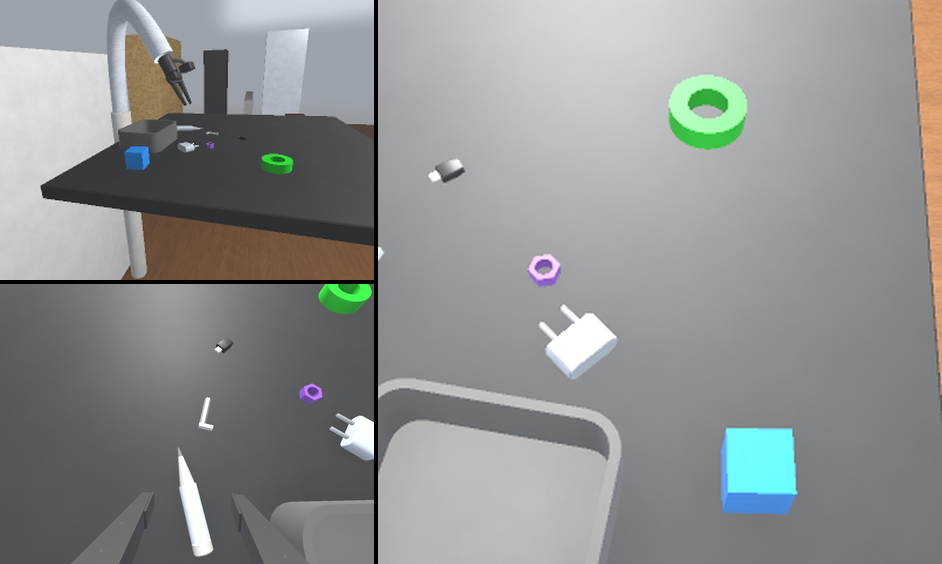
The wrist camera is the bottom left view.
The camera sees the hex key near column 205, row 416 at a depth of 20.3 cm.
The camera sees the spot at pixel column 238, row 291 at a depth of 28.6 cm.
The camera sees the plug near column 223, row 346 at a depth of 23.7 cm.
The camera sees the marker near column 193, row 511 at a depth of 15.9 cm.
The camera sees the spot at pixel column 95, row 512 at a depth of 17.3 cm.
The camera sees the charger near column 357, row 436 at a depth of 18.6 cm.
